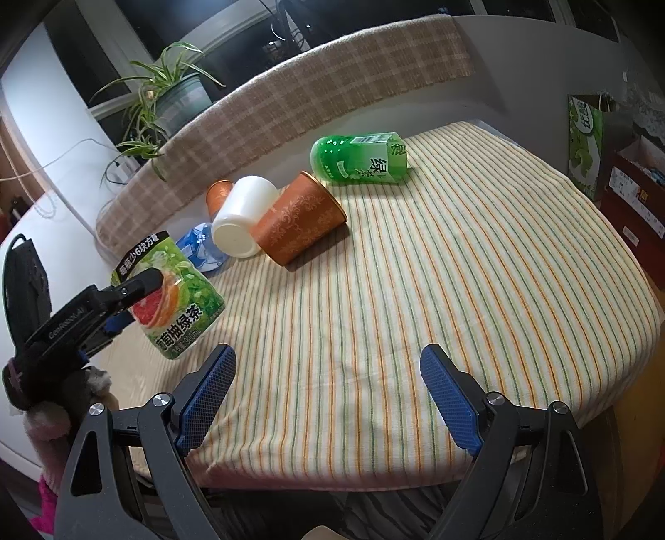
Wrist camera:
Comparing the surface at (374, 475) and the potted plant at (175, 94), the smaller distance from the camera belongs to the surface at (374, 475).
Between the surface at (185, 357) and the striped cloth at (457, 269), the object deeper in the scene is the surface at (185, 357).
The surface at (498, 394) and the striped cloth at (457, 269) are 13.2 centimetres apart.
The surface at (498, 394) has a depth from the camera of 6.7 centimetres.
